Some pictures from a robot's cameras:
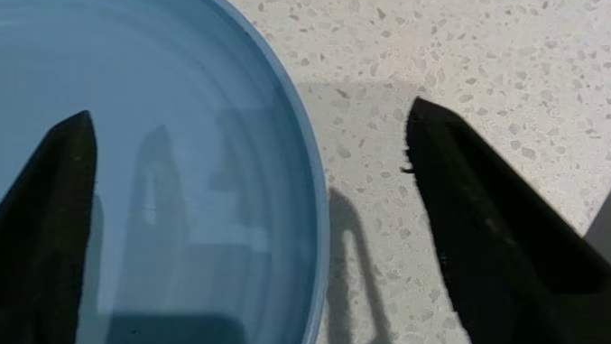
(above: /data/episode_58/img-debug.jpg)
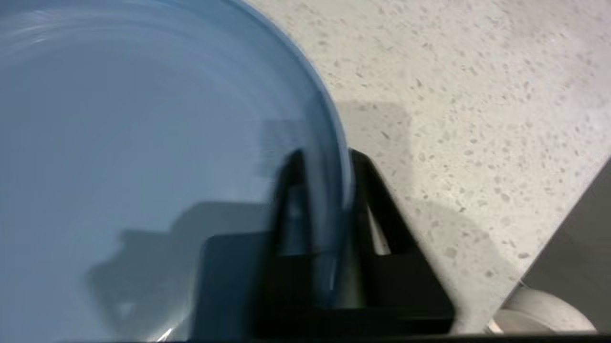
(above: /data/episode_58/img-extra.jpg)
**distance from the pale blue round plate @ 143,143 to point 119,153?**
11 millimetres

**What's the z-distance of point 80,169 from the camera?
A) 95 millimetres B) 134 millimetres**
B) 134 millimetres

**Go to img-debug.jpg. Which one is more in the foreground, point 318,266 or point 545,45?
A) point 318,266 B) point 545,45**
A) point 318,266

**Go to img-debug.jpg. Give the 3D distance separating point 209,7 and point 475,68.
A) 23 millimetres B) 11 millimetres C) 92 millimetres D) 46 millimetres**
C) 92 millimetres

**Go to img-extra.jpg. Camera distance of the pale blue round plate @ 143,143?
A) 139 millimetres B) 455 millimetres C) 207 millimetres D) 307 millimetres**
A) 139 millimetres

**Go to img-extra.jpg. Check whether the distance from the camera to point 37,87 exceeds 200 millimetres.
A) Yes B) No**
B) No

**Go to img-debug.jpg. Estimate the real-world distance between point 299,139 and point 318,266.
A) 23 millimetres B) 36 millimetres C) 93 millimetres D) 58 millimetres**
B) 36 millimetres

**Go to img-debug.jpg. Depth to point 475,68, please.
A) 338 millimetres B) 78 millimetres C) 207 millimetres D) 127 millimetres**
C) 207 millimetres

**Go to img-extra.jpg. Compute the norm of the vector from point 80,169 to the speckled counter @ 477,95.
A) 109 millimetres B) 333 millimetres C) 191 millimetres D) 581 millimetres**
C) 191 millimetres

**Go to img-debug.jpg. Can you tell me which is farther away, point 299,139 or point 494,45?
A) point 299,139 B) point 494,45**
B) point 494,45

